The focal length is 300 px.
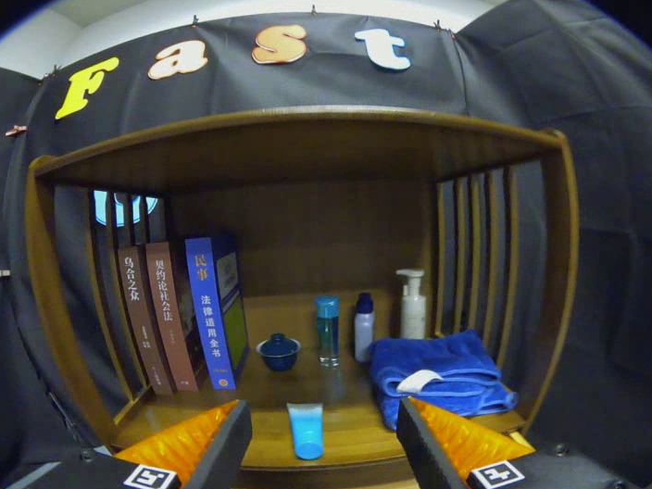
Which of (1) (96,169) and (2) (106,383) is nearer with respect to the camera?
(1) (96,169)

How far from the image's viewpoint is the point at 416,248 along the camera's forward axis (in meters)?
0.58

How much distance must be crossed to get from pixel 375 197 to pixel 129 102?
99.1 centimetres

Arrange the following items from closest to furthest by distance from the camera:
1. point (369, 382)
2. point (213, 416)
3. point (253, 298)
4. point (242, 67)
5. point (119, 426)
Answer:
1. point (213, 416)
2. point (119, 426)
3. point (369, 382)
4. point (253, 298)
5. point (242, 67)

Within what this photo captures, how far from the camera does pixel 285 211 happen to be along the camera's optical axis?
0.56m

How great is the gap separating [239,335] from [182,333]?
129 mm

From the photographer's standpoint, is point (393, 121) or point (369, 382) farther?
point (369, 382)

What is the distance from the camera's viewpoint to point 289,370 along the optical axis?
473 mm

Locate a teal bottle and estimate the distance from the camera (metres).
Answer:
(328,329), 0.478 metres

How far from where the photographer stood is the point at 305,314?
1.862 feet

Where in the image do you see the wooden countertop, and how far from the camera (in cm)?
[271, 403], 36.7 cm

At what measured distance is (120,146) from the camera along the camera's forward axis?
0.22 m

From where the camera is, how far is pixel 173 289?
0.38 metres

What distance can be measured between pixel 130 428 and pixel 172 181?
40.9cm

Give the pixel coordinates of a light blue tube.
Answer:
[307, 430]

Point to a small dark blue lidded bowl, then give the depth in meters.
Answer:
[279, 351], 0.457 meters

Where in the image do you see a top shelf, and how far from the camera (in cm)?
(299, 140), 29.2 cm

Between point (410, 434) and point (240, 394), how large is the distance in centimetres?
36.9

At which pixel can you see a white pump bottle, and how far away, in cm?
(411, 304), 48.9 cm

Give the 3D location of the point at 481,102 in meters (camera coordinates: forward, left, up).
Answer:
(0.918, -0.572, 0.642)

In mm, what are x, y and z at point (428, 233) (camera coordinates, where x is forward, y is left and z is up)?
(586, -204, 29)

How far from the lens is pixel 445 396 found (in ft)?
0.95

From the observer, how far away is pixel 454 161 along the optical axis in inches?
14.85
